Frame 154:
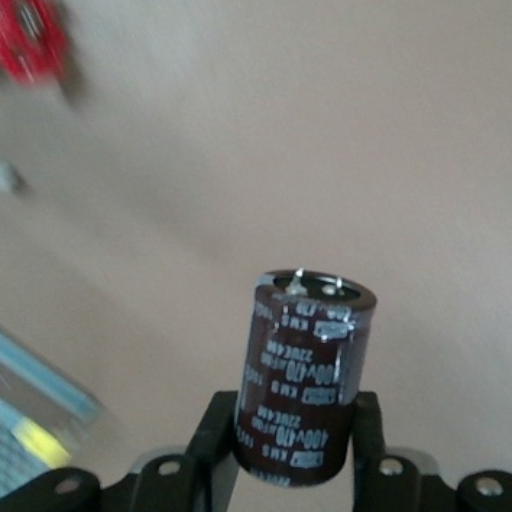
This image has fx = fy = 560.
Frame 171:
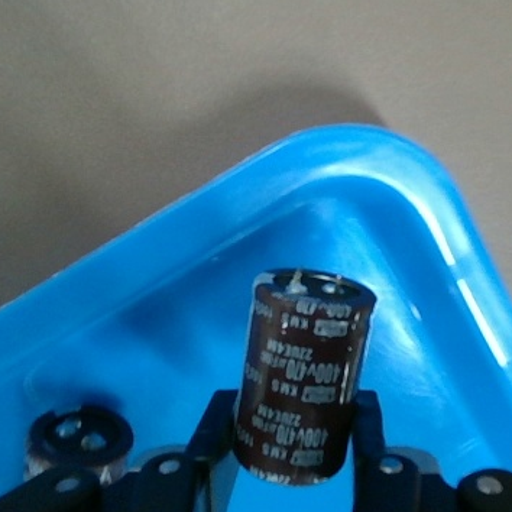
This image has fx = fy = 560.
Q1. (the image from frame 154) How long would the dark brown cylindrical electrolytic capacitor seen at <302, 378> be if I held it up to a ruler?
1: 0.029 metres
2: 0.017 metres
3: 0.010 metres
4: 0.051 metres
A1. 4: 0.051 metres

